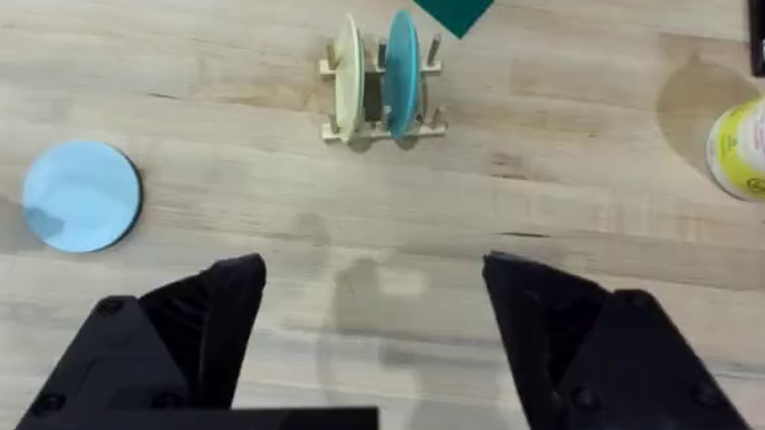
In the real world, how wide is the blue plate seen at <81, 197>? In meters, please. Answer in a sentence.
Answer:
The width across the blue plate seen at <81, 197> works out to 0.119 m.
